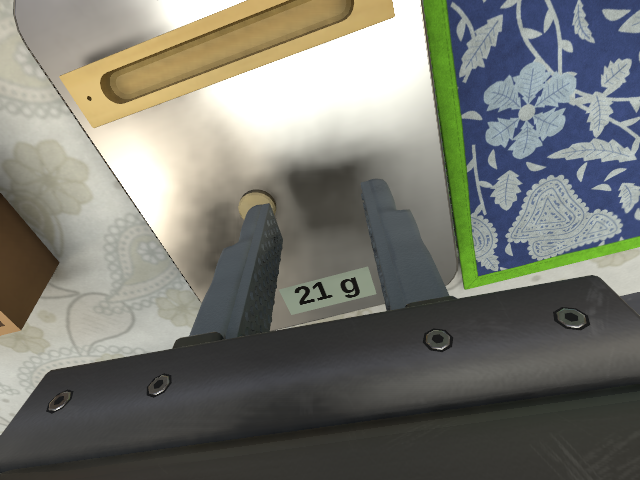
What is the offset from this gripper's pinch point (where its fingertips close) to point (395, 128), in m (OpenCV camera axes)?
(0.038, -0.043, 0.022)

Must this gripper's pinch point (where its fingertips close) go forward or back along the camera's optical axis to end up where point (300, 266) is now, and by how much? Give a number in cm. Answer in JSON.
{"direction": "forward", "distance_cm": 6.7}

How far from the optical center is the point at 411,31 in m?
0.152

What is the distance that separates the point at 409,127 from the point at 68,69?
160 millimetres

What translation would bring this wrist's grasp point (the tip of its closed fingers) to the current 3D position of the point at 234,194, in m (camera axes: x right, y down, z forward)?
(-0.047, -0.013, 0.040)

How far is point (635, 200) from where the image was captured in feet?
0.711

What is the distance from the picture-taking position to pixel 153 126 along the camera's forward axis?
172 mm

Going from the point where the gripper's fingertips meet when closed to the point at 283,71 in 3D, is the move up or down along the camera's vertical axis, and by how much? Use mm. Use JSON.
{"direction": "up", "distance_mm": 65}

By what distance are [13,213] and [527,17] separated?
1.000 feet

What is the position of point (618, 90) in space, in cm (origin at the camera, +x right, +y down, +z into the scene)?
(15.5, -7.8, 18.2)

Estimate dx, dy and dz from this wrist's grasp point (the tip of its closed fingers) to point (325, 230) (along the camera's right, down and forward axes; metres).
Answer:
(0.003, 0.007, 0.053)

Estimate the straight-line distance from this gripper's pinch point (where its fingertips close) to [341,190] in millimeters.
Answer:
44

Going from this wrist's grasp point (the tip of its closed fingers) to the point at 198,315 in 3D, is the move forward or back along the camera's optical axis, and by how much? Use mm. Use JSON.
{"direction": "back", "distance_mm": 54}

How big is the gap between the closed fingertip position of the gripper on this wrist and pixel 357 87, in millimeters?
63

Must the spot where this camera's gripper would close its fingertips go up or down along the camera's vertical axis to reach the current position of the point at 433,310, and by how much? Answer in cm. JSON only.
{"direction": "down", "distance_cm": 2.5}

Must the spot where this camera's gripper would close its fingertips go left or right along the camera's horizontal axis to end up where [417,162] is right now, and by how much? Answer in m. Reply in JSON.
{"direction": "right", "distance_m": 0.051}

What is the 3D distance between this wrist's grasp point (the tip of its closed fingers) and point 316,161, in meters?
0.042

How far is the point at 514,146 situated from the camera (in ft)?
0.649

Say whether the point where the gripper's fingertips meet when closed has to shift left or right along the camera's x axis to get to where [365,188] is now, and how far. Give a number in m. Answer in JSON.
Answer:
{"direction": "right", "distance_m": 0.018}

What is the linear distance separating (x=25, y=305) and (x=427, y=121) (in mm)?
243
